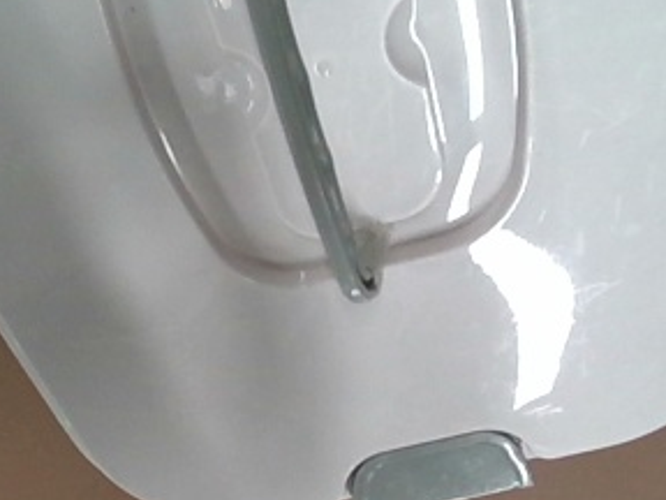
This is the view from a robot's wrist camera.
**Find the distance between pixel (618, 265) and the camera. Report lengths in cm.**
27.0 centimeters

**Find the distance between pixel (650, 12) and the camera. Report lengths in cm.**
23.0 centimeters

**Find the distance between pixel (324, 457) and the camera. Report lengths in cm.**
30.7 centimeters

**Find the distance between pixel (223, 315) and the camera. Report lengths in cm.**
27.3 centimeters

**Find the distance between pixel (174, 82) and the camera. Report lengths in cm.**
23.6 centimeters

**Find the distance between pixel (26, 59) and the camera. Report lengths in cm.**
22.9 centimeters

